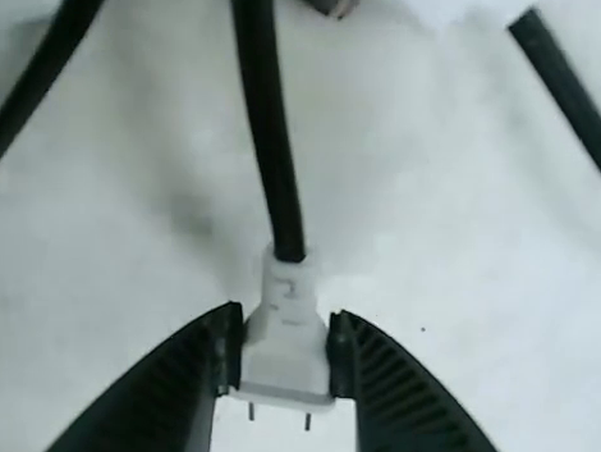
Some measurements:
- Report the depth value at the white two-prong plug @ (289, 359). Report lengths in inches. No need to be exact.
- Roughly 5 inches.
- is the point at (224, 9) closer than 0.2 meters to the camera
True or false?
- True.
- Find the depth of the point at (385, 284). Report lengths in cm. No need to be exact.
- Roughly 13 centimeters.
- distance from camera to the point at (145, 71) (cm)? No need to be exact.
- Roughly 11 centimeters.
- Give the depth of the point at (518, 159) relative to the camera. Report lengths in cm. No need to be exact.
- Roughly 12 centimeters.
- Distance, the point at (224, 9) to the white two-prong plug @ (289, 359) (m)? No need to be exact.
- Roughly 0.07 meters.
